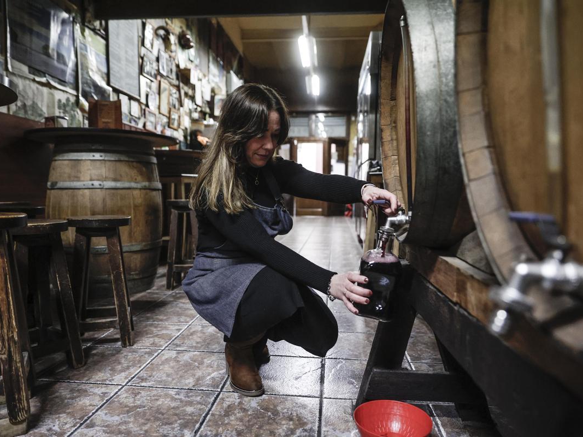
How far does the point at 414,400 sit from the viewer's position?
148 cm

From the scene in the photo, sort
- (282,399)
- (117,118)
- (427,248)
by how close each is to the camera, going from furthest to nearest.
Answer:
(117,118), (282,399), (427,248)

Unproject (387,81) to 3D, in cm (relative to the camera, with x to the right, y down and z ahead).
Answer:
(33, -47, 140)

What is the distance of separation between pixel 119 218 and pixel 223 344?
93 centimetres

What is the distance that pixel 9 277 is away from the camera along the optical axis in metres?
1.47

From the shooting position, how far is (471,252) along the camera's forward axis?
2.94 ft

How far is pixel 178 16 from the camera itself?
14.5ft

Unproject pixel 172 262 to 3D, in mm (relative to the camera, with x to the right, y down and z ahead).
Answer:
(-1044, 385, 3575)

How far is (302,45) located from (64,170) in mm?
7636

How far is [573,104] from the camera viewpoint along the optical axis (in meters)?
0.49

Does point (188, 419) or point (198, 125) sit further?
point (198, 125)

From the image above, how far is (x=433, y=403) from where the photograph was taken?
1720mm

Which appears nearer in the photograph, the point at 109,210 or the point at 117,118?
the point at 109,210

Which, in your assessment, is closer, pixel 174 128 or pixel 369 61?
pixel 369 61

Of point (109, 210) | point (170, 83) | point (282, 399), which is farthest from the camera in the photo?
point (170, 83)

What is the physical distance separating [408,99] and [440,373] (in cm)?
100

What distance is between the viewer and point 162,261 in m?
4.66

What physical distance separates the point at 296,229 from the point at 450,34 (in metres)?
7.78

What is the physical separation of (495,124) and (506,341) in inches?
14.8

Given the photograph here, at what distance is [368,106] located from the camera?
459cm

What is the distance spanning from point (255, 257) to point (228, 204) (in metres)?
0.30

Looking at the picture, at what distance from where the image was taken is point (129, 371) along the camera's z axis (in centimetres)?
201

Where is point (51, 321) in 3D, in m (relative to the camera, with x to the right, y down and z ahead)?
(-1.31, 0.56, 2.23)
